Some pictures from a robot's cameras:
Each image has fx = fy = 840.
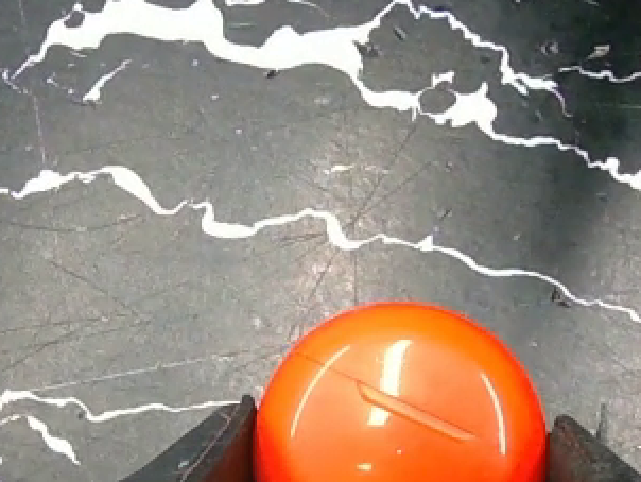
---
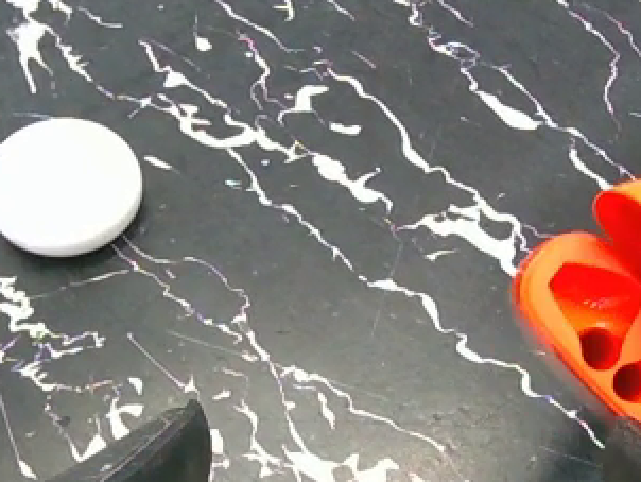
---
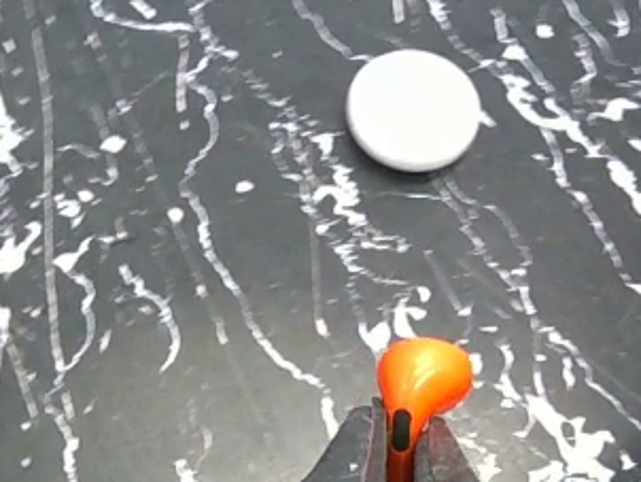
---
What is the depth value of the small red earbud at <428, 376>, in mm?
135 millimeters
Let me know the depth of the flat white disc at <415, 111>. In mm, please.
318 millimeters
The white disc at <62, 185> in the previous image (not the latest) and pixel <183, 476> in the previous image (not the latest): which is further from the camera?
the white disc at <62, 185> in the previous image (not the latest)
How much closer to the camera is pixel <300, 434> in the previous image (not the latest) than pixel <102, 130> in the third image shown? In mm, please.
63 millimeters
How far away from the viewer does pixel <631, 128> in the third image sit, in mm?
346 millimeters
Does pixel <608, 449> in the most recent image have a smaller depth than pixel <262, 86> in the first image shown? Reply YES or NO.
NO
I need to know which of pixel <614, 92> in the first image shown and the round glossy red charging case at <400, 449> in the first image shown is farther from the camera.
pixel <614, 92> in the first image shown
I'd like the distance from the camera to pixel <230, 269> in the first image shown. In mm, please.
161 millimeters
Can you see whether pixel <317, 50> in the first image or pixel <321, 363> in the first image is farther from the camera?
pixel <317, 50> in the first image
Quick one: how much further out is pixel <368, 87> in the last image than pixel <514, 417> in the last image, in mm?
42 millimeters
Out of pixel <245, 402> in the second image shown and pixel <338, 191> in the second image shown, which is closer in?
pixel <245, 402> in the second image shown
